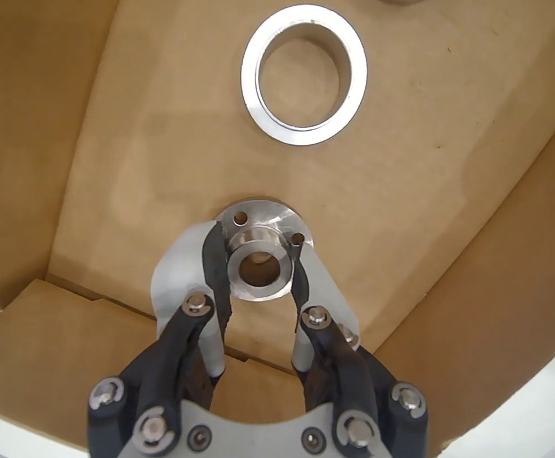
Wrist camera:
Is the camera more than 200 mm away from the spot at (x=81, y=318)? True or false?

false

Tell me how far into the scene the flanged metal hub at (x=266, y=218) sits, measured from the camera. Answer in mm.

128 mm

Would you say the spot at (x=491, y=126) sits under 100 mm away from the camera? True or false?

false

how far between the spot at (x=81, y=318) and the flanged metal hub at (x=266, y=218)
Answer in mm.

110 mm

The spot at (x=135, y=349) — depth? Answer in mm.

130 mm

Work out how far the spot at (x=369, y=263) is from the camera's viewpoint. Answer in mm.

148 mm

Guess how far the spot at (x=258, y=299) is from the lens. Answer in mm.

132 mm

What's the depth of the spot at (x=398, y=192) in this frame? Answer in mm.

137 mm

